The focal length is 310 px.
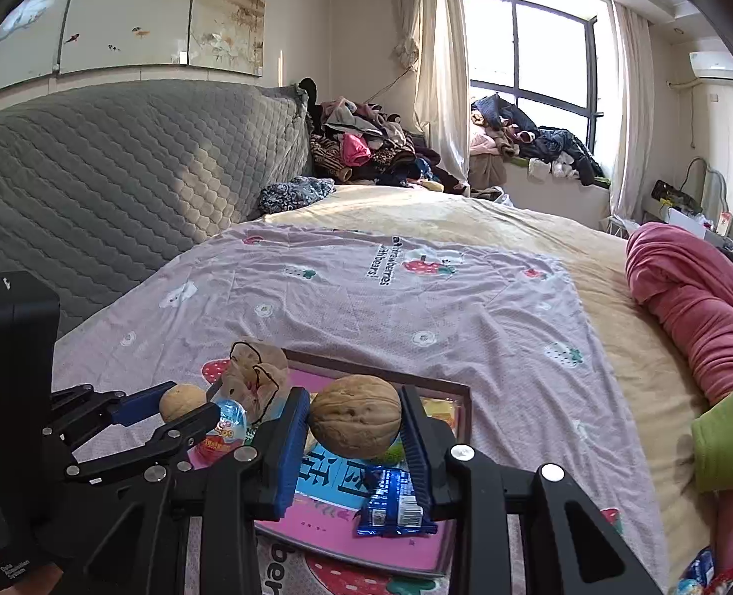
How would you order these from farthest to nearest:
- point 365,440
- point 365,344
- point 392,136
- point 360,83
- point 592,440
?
1. point 360,83
2. point 392,136
3. point 365,344
4. point 592,440
5. point 365,440

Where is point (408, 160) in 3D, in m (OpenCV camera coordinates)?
(0.254, -0.812, 1.677)

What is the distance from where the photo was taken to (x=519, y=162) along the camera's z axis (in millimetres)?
2182

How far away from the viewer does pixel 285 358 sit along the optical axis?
0.37 metres

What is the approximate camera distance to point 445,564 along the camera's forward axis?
0.582 ft

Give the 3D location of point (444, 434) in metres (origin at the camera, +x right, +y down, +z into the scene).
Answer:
(0.024, 0.041, 0.084)

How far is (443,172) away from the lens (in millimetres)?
1953

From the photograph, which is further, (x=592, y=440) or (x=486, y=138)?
(x=486, y=138)

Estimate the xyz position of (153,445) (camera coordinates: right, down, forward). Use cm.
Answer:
(-10.6, 7.2, 11.2)

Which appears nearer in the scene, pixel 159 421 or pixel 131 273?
pixel 159 421

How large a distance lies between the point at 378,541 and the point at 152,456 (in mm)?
215

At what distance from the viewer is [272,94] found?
1.29 meters

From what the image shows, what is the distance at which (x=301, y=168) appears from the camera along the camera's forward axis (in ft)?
4.82

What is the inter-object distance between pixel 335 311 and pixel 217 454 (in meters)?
0.31

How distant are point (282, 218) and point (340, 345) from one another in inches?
28.69

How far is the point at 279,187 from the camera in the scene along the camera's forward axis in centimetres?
119.9

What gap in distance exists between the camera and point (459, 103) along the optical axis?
1.95 metres

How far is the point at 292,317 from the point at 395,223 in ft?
1.96

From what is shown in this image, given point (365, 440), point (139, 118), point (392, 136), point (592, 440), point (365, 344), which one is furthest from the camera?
point (392, 136)

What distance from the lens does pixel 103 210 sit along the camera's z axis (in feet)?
1.72

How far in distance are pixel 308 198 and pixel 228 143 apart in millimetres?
405

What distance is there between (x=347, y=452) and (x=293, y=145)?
5.021 feet

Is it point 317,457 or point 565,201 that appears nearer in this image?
point 317,457
